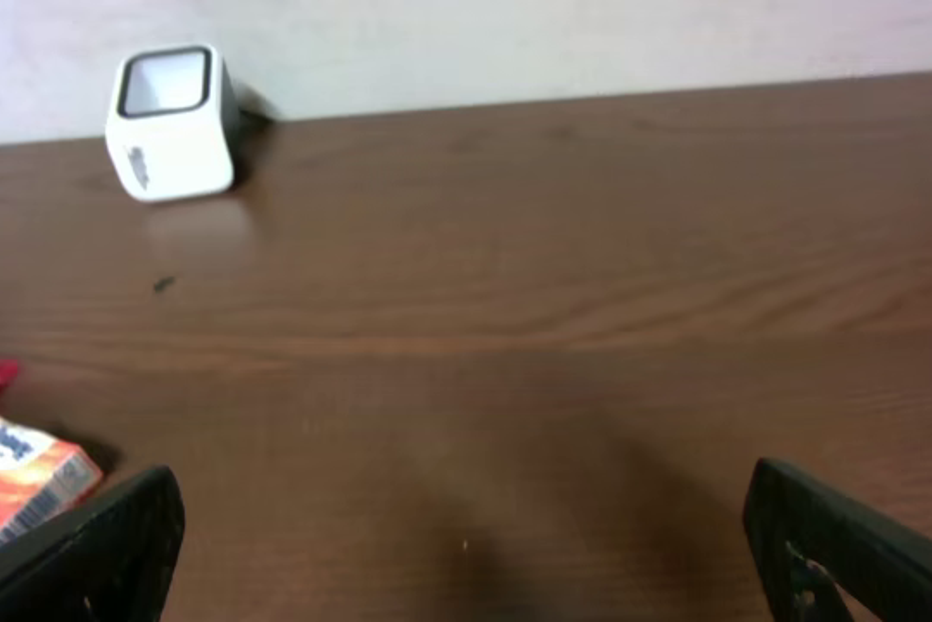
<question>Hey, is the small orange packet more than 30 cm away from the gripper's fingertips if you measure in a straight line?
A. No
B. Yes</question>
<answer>A.</answer>
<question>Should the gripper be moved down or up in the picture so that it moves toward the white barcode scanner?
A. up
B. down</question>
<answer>A.</answer>
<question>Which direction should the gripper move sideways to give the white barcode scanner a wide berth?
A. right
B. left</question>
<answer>A.</answer>
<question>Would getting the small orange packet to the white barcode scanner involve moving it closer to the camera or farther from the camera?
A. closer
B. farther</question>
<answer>B.</answer>
